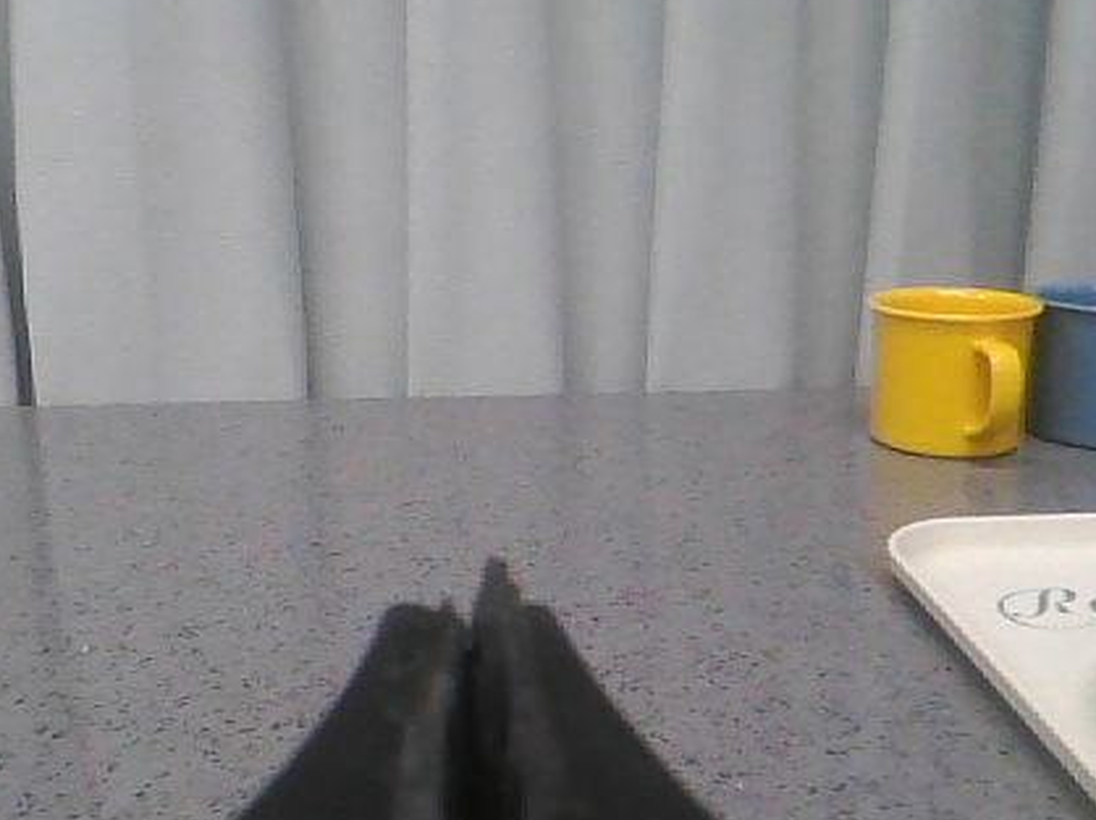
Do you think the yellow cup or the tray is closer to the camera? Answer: the tray
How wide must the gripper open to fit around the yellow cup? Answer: about 7.0 cm
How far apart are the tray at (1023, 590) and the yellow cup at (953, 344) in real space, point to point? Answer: about 16.6 cm
